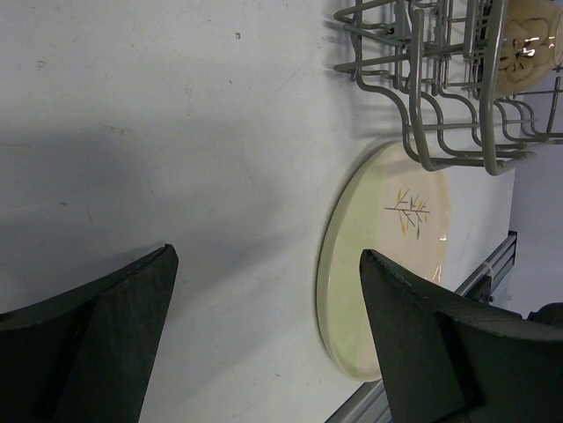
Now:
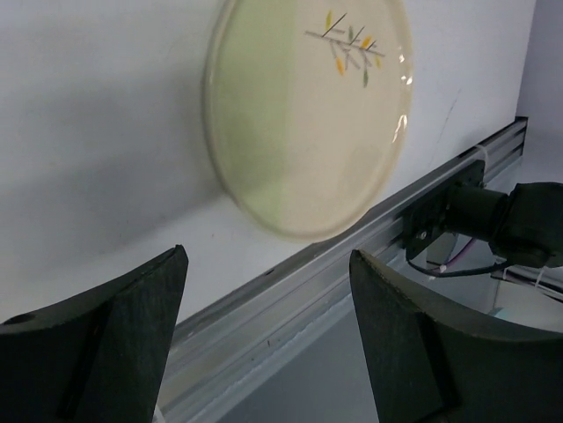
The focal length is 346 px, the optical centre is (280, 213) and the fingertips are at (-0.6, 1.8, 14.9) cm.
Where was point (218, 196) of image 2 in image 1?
[318, 354]
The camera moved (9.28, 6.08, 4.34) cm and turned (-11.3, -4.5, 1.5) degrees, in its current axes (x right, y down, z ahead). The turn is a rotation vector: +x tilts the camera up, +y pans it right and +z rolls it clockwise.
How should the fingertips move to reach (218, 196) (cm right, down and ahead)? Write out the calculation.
Same point in image 1: (318, 354)
Lens distortion: small
Without the rotation = (318, 354) rotated by (11.3, 4.5, -1.5) degrees = (346, 279)
Shift in x = 346 − 218 = 128 px
Pixels from centre = 346 − 280 = 66 px
Depth = (focal length × move right − pixels from centre × move ahead) ÷ shift = (346 × 9.28 − 66 × 4.34) ÷ 128 = (3210.88 − 286.44) ÷ 128 = 2924.44 ÷ 128 = 22.8 cm
Right of the camera = (x − centre x) × depth ÷ focal length = (218 − 280) × 22.8 ÷ 346 = -4.1 cm
Down from the camera = (y − centre y) × depth ÷ focal length = (196 − 213) × 22.8 ÷ 346 = -1.1 cm
From the fingertips = (right, down, depth) − fingertips = (-4.1, -1.1, 22.8) − (-0.6, 1.8, 14.9) = (-3.5, -2.9, 7.9) cm
Would the fingertips close on that exact spot? no
